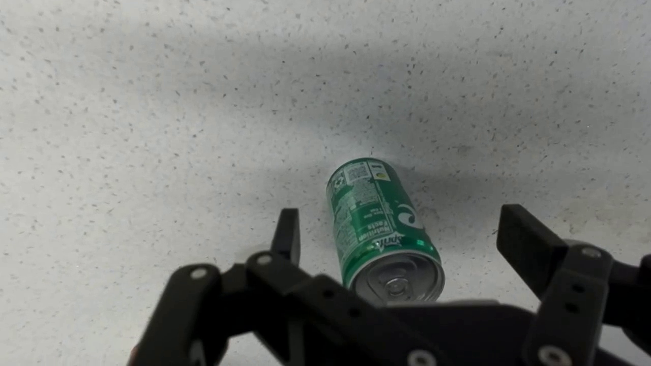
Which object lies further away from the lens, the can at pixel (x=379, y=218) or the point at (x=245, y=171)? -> The point at (x=245, y=171)
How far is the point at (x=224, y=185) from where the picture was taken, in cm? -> About 27.5 cm
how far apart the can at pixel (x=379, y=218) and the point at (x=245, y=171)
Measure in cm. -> About 11.1 cm
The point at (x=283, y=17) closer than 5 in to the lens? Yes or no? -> No
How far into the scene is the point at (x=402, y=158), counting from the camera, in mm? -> About 282 mm
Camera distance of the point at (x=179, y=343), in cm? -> About 8.0 cm
